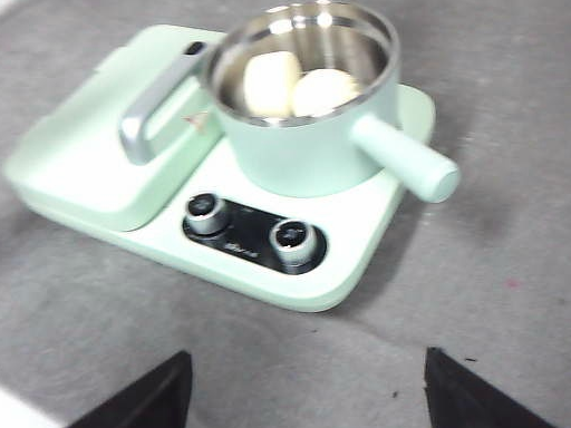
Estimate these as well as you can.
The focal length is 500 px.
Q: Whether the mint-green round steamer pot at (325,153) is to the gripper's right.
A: yes
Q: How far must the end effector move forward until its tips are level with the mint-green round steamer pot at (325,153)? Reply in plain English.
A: 0.279 m forward.
